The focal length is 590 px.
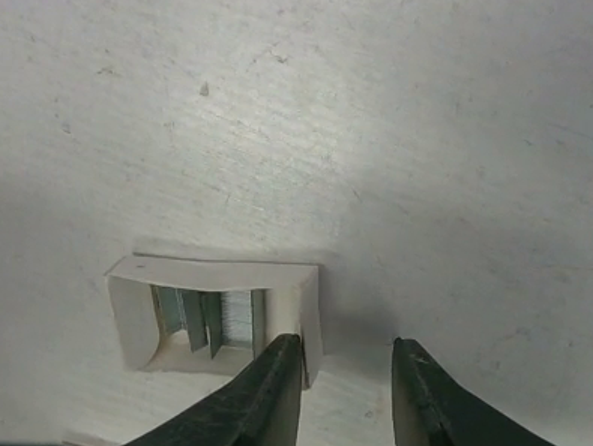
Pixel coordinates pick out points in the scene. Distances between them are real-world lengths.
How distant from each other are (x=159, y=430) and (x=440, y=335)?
85 mm

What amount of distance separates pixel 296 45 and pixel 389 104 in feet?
0.079

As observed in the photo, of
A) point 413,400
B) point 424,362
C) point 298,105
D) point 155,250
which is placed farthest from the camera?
point 155,250

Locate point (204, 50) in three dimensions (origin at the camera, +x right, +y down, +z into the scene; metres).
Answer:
(-0.020, -0.039, 0.140)

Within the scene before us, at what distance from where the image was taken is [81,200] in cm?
16.4

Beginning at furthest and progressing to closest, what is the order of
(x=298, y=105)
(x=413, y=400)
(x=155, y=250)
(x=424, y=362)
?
(x=155, y=250), (x=298, y=105), (x=424, y=362), (x=413, y=400)

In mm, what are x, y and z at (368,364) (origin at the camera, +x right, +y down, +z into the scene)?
(20, 39, 158)

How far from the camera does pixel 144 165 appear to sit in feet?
0.508

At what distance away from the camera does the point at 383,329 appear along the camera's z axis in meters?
0.153

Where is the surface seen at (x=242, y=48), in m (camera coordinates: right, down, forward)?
(-0.012, -0.039, 0.137)

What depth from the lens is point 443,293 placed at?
5.69 inches

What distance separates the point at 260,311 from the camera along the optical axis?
157 mm

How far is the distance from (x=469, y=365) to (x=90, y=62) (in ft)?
0.394

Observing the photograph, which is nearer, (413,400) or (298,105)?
(413,400)

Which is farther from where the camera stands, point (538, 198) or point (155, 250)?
point (155, 250)

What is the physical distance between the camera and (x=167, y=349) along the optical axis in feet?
0.567

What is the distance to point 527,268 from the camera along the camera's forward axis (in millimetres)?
136

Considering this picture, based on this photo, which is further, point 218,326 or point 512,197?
point 218,326

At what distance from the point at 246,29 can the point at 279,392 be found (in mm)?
79

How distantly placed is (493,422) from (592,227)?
0.065m

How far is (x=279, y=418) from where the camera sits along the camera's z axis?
0.335 ft

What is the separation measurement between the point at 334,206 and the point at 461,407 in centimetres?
6.5

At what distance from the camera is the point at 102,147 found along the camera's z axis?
157mm
